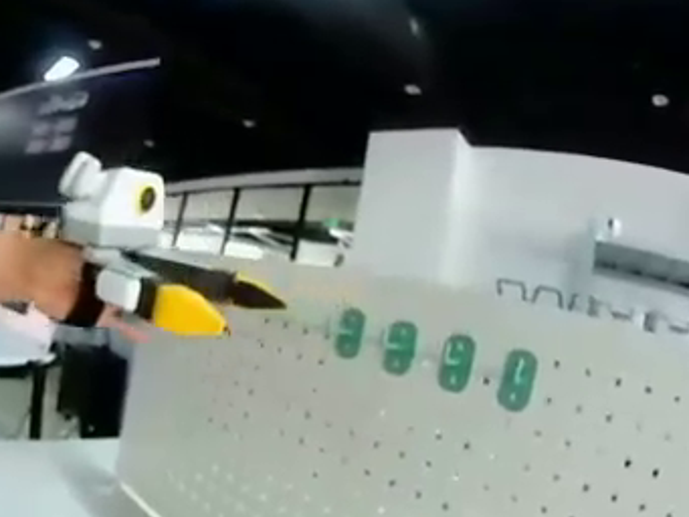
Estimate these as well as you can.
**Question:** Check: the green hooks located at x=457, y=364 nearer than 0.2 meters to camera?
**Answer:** No

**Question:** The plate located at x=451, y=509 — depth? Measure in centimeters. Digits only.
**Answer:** 28.9

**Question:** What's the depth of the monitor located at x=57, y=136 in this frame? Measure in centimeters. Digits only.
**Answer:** 74.6

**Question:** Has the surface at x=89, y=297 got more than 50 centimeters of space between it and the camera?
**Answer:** No

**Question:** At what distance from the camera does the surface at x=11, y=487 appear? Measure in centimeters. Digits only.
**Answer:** 37.8

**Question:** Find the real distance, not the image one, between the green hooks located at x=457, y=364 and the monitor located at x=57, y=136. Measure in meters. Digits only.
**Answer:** 0.881

